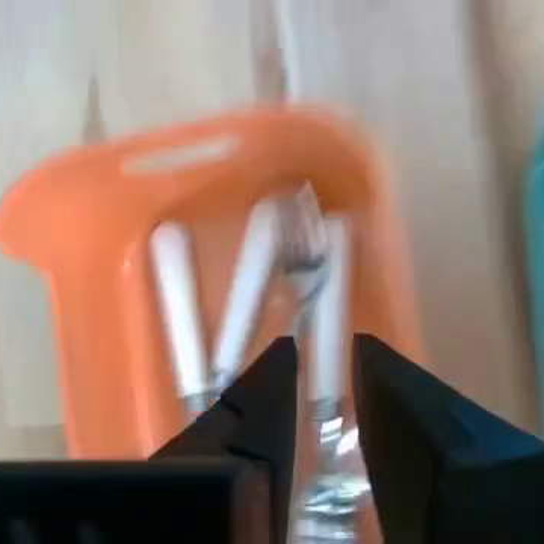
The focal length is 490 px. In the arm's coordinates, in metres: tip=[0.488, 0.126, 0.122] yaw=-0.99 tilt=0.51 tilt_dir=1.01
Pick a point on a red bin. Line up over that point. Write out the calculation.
Red bin: at (73, 316)
Spot straight below the gripper: (362, 339)
Offset right in the picture ≈ -0.120 m
Offset up in the picture ≈ 0.010 m
Picture right, in the arm's axes = (cos(yaw), sin(yaw)) = (cos(-0.99), sin(-0.99)) = (0.549, -0.836)
Picture up, in the arm's axes = (-sin(yaw), cos(yaw)) = (0.836, 0.549)
Move = offset right × picture right + offset up × picture up = -0.120 × (0.549, -0.836) + 0.010 × (0.836, 0.549) = (-0.058, 0.106) m
New position = tip + move = (0.488, 0.126) + (-0.058, 0.106) = (0.430, 0.232) m
Length of the move = √((-0.058)² + 0.106²) = 0.121 m
Lined up already (within 0.02 m)? 0.121 ≥ 0.02, so no
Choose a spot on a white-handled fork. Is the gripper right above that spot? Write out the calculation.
White-handled fork: at (318, 327)
Spot straight below the gripper: (362, 339)
Offset right in the picture ≈ -0.020 m
Offset up in the picture ≈ 0.006 m
Picture right, in the arm's axes = (cos(yaw), sin(yaw)) = (cos(-0.99), sin(-0.99)) = (0.549, -0.836)
Picture up, in the arm's axes = (-sin(yaw), cos(yaw)) = (0.836, 0.549)
Move = offset right × picture right + offset up × picture up = -0.020 × (0.549, -0.836) + 0.006 × (0.836, 0.549) = (-0.006, 0.020) m
New position = tip + move = (0.488, 0.126) + (-0.006, 0.020) = (0.482, 0.146) m
Length of the move = √((-0.006)² + 0.020²) = 0.021 m
Lined up (within 0.02 m)? 0.021 ≥ 0.02, so no
